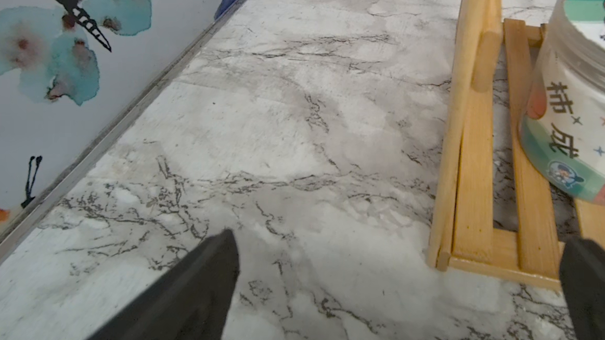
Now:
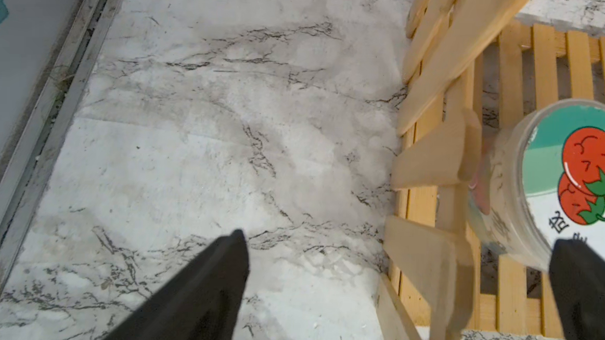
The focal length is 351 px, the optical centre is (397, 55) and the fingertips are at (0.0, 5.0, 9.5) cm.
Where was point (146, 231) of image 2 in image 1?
[202, 163]
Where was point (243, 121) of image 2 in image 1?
[305, 92]
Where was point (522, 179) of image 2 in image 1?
[565, 15]
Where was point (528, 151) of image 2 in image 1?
[567, 0]
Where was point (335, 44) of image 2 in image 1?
[391, 47]
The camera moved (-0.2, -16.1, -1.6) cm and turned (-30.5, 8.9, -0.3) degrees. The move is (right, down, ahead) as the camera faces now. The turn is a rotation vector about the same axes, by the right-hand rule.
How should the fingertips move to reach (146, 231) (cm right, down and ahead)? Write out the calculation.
Match in image 1: (202, 163)
Lens distortion: small
Corrected for the turn = (202, 163) rotated by (30.5, -8.9, 0.3) degrees = (127, -29)
Disparity in y = -29 − 231 = -260 px
Pixels from centre = -29 − 55 = -84 px
Depth = (focal length × move down − pixels from centre × move ahead) / disparity = (351 × (-16.1) − (-84) × (-1.6)) / (-260) = (-5651.1 − 134.4) / (-260) = -5785.5 / (-260) = 22.3 cm
Right of the camera ≈ -16.0 cm
Down from the camera ≈ 10.4 cm
Offset = (right, down, depth) − fingertips = (-16.0, 10.4, 22.3) − (0.0, 5.0, 9.5) = (-16.0, 5.4, 12.8) cm
Is that point where the fingertips would close? no
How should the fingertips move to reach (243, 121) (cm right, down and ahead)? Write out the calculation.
Match in image 1: (305, 92)
Lens distortion: small
Corrected for the turn = (305, 92) rotated by (30.5, -8.9, 0.3) degrees = (231, -110)
Disparity in y = -110 − 121 = -231 px
Pixels from centre = -110 − 55 = -165 px
Depth = (focal length × move down − pixels from centre × move ahead) / disparity = (351 × (-16.1) − (-165) × (-1.6)) / (-231) = (-5651.1 − 264) / (-231) = -5915.1 / (-231) = 25.6 cm
Right of the camera ≈ -11.3 cm
Down from the camera ≈ 4.5 cm
Offset = (right, down, depth) − fingertips = (-11.3, 4.5, 25.6) − (0.0, 5.0, 9.5) = (-11.3, -0.5, 16.1) cm
Is that point where the fingertips would close? no
